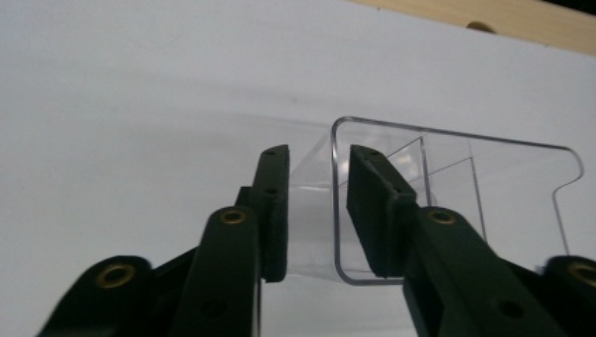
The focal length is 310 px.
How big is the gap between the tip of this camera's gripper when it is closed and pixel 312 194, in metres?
0.100

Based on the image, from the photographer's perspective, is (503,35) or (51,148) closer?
(51,148)

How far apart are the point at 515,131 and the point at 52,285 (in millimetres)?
367

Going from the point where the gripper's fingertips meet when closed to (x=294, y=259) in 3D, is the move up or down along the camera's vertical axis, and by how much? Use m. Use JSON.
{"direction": "down", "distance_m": 0.051}

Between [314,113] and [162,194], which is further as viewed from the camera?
[314,113]

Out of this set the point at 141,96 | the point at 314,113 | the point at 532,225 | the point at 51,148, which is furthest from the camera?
the point at 532,225

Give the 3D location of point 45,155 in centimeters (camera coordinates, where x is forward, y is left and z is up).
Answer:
(17.6, 14.7, 0.8)

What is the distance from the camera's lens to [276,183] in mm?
87

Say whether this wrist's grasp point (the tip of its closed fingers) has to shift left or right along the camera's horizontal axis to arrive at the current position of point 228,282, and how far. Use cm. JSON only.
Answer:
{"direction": "left", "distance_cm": 2.2}

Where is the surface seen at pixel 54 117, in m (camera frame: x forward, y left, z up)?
(0.183, 0.148, 0.031)

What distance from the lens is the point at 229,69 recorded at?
22.3cm

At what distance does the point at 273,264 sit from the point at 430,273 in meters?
0.039

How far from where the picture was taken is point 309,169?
8.57 inches

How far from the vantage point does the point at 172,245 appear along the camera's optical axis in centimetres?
18.1

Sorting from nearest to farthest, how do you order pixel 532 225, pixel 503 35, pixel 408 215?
pixel 408 215 → pixel 532 225 → pixel 503 35

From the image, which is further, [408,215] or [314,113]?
[314,113]

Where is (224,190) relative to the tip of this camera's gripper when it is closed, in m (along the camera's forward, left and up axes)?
(0.084, 0.058, -0.007)

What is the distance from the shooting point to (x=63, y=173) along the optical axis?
176mm

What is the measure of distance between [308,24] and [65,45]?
6.88 inches

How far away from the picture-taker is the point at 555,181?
10.96 inches

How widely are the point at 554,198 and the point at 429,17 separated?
0.705 ft

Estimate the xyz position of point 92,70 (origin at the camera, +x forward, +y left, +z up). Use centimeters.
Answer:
(19.7, 13.4, 6.4)

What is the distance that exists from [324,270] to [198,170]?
10.4 centimetres

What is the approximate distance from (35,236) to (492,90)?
36.9 cm

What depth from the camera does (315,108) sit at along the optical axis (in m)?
0.233

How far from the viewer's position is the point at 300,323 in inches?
7.38

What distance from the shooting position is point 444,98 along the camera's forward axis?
27.0cm
